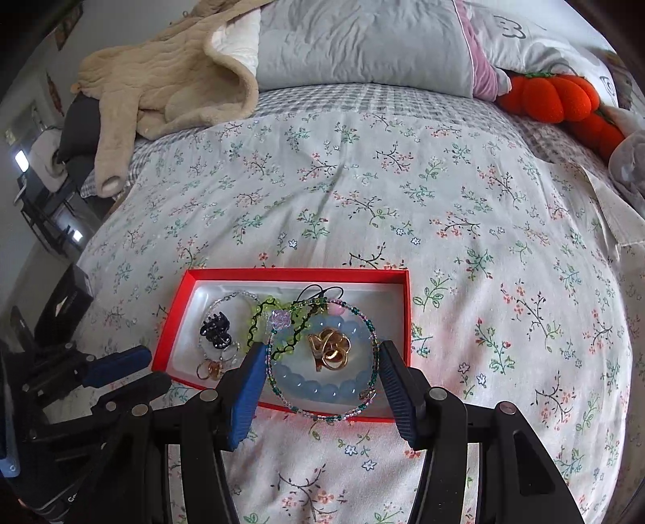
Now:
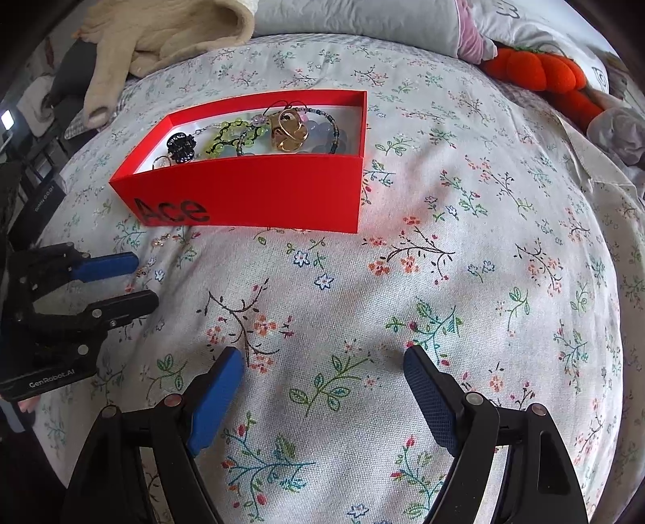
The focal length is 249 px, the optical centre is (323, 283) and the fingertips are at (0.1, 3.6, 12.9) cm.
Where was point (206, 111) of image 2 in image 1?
[233, 273]
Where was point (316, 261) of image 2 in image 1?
[362, 452]
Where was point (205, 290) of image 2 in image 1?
[275, 471]
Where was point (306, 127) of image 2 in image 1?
[348, 332]
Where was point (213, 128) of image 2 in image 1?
[244, 297]
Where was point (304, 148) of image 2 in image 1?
[349, 363]
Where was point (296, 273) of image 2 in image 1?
[347, 460]
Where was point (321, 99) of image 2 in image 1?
[359, 278]
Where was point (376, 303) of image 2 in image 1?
[408, 477]
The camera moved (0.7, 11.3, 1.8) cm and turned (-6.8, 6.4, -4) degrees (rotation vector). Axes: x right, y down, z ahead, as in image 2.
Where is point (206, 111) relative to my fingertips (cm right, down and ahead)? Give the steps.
Match in image 1: (233, 273)
Lens distortion: too large to triangulate
Estimated depth ≈ 15.6 cm
Right of the camera ≈ -9.9 cm
Down from the camera ≈ -14.6 cm
From the fingertips = (right, down, depth) - fingertips = (-9.9, -14.6, 15.6) - (0.1, 3.6, 12.9) = (-10.0, -18.2, 2.7) cm
Is that point where the fingertips would close? no
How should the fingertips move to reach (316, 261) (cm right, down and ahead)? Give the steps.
Match in image 1: (362, 452)
Lens distortion: too large to triangulate
Estimated depth ≈ 14.1 cm
Right of the camera = (x - centre x) · depth / focal length = (316 - 323) · 14.1 / 249 = -0.4 cm
Down from the camera = (y - centre y) · depth / focal length = (261 - 283) · 14.1 / 249 = -1.2 cm
From the fingertips = (right, down, depth) - fingertips = (-0.4, -1.2, 14.1) - (0.1, 3.6, 12.9) = (-0.5, -4.8, 1.2) cm
Is that point where the fingertips would close? no
